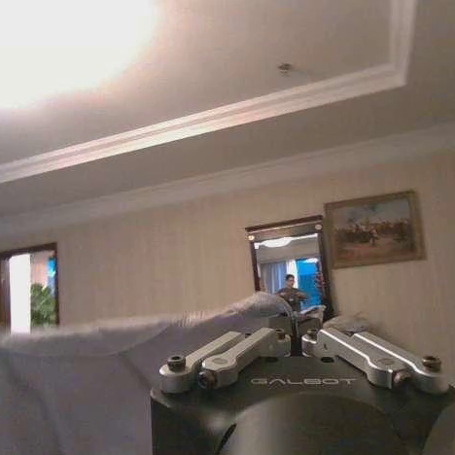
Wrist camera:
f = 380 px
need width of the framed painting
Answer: About 2.0ft
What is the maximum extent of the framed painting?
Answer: About 2.8ft
